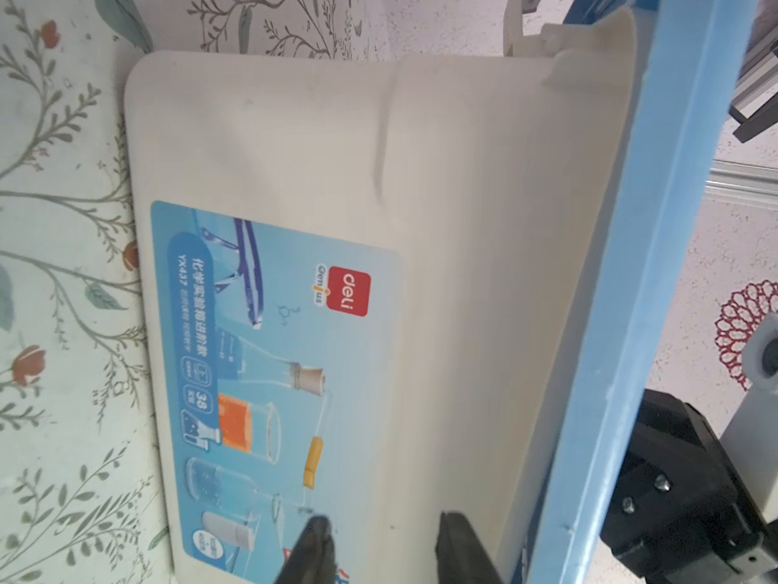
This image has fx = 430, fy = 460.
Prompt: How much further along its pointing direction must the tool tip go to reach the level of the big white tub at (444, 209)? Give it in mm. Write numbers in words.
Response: Sixty-seven millimetres

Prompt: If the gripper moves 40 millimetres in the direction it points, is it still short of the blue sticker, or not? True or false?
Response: True

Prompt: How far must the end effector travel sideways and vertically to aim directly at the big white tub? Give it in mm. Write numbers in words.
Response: Right eighteen millimetres, then up forty-nine millimetres

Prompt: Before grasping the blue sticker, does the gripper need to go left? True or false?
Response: True

